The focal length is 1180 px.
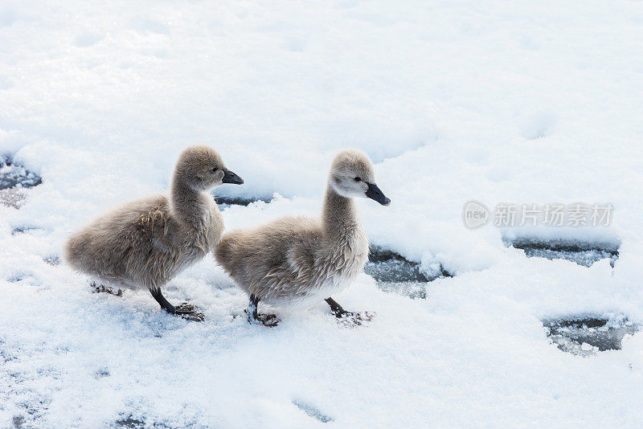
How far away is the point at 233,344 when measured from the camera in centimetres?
802

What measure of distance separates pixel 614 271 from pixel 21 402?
476 cm

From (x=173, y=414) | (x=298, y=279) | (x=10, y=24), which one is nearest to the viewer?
(x=173, y=414)

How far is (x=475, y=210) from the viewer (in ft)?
35.5

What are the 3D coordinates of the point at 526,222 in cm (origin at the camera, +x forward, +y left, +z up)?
(1059, -184, -7)

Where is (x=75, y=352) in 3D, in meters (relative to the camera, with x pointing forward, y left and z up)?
(7.67, 1.59, -0.89)

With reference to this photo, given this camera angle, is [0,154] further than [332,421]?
Yes

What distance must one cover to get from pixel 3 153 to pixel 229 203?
2.51m

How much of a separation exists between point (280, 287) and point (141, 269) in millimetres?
981

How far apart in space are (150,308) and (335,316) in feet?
4.50

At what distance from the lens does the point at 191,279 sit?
30.9 feet

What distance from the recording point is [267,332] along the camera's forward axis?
8297mm

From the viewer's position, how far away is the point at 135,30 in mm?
16187

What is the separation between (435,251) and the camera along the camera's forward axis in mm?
10031

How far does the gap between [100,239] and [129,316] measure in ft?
1.95

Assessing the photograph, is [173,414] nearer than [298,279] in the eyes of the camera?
Yes

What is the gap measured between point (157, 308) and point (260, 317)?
79cm

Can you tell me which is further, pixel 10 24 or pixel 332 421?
pixel 10 24

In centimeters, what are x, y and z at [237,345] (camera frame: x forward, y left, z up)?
(798, 57, -89)

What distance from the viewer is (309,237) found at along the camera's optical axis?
838cm

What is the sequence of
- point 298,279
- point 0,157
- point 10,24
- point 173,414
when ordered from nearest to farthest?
point 173,414 < point 298,279 < point 0,157 < point 10,24

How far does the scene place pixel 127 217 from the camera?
27.5ft

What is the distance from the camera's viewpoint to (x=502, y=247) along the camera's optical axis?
10102mm
